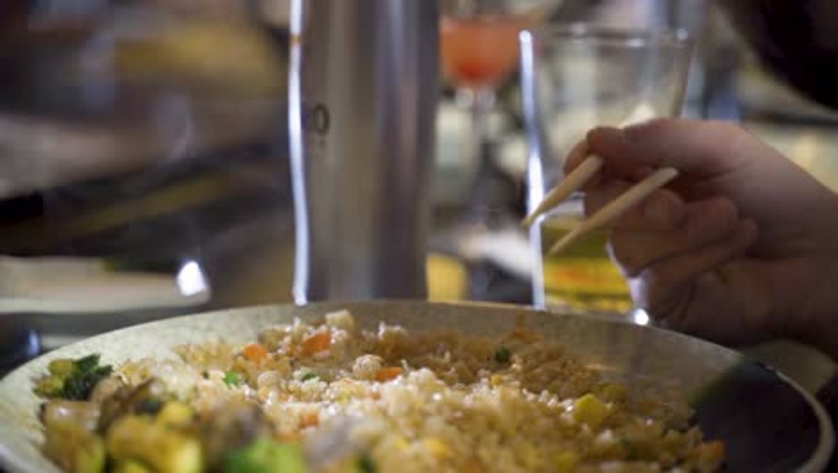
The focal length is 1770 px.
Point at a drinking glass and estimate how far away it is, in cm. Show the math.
Pixel: (563, 119)
Opposite edges: (559, 309), (606, 29)
Size in the image = sqrt((606 - 559)**2 + (309 - 29)**2) = 284 px
Physical size ~ 14.0 cm
Distance from the camera = focal length * physical size / size in the image = 1770 * 14.0 / 284 = 87.3 cm
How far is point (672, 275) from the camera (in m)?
0.777
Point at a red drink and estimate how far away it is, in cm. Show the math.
Pixel: (478, 49)
Opposite edges: (443, 63), (521, 27)
Size in the image = sqrt((521 - 443)**2 + (63 - 27)**2) = 86 px
Physical size ~ 6.1 cm
Distance from the camera = focal length * physical size / size in the image = 1770 * 6.1 / 86 = 125.5 cm
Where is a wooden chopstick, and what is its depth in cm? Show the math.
Pixel: (616, 206)
Opposite edges: (548, 253), (675, 169)
Size in the image = sqrt((675 - 548)**2 + (253 - 169)**2) = 152 px
Physical size ~ 6.1 cm
Distance from the camera = focal length * physical size / size in the image = 1770 * 6.1 / 152 = 71.0 cm
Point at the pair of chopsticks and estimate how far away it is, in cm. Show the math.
Pixel: (607, 208)
Opposite edges: (523, 226), (652, 113)
Size in the image = sqrt((652 - 523)**2 + (226 - 113)**2) = 171 px
Physical size ~ 6.9 cm
Distance from the camera = focal length * physical size / size in the image = 1770 * 6.9 / 171 = 71.4 cm
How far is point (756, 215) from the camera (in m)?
0.794
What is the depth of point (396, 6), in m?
0.778
